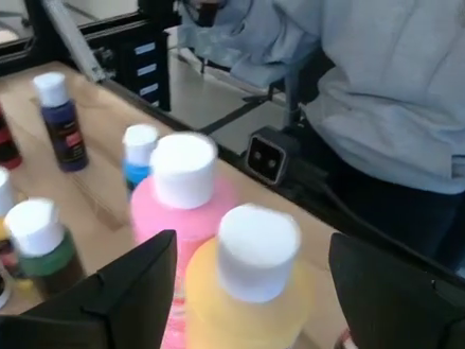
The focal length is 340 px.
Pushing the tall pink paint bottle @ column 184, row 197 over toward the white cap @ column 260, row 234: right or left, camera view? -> right
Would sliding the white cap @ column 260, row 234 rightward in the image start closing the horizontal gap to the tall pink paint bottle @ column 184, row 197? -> no
